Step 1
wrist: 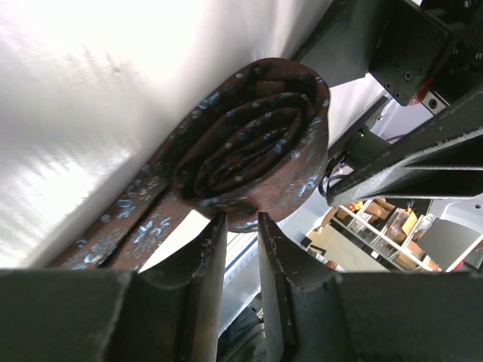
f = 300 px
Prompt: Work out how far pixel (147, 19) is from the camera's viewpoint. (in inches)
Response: 3.7 inches.

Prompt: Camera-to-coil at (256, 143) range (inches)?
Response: 5.4 inches.

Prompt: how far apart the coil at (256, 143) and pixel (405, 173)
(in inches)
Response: 2.9 inches.

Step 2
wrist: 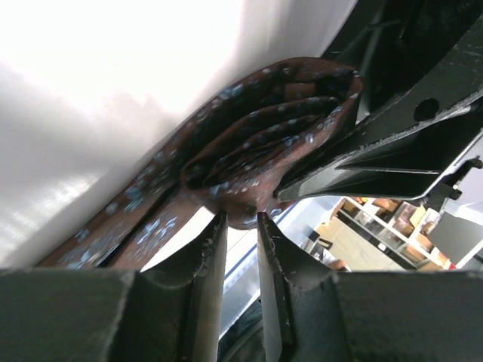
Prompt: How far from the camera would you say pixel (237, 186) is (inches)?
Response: 5.0 inches.

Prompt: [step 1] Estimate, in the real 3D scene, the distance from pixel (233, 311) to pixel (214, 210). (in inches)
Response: 23.5 inches.

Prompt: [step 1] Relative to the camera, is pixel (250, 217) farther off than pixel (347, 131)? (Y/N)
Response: N.

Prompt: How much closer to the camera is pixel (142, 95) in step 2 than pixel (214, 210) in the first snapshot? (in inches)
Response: 1.5 inches.

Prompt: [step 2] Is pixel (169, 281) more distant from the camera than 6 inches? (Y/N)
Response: N.

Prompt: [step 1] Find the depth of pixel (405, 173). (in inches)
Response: 5.6 inches.

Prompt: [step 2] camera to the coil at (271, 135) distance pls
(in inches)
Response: 5.3 inches.

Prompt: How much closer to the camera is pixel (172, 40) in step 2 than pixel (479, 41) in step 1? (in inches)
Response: 2.1 inches.

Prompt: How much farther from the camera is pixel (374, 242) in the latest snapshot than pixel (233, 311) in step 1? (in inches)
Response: 135.3 inches.

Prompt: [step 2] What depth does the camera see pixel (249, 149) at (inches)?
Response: 5.3 inches.

